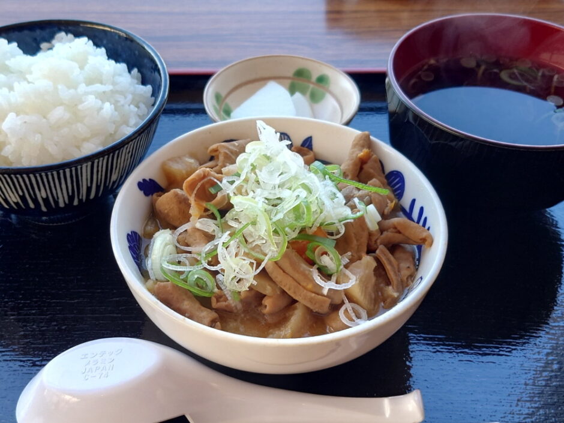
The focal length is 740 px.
Find out if the sliced green onion @ x=344, y=180 is farther than 0.56 m from the camera
Options: Yes | No
Answer: No
At what distance from the camera does the pork offal piece @ x=185, y=304 appear?
Options: 0.829 m | 0.310 m | 0.190 m | 0.507 m
Answer: 0.310 m
Q: distance between pixel x=57, y=290 and the sliced green onion @ x=344, y=180?
Options: 0.091 m | 0.057 m | 0.146 m
Answer: 0.146 m
Report the depth value at the bowl of motsu stew @ x=278, y=242.
Options: 0.550 m | 0.956 m | 0.317 m
Answer: 0.317 m
How far into the scene is pixel x=547, y=227, counting from the camera?
Options: 0.737 m | 0.380 m | 0.196 m
Answer: 0.380 m
what depth is pixel x=57, y=290 at
Options: 0.087 m | 0.708 m | 0.352 m | 0.175 m
Answer: 0.352 m
What distance separates pixel x=524, y=320 from the camera?
Options: 0.954 m | 0.204 m | 0.570 m | 0.341 m
Answer: 0.341 m
Work out how far pixel x=44, y=45 is from the camera's viewpoint.
Options: 0.230 m | 0.754 m | 0.416 m | 1.368 m
Answer: 0.416 m
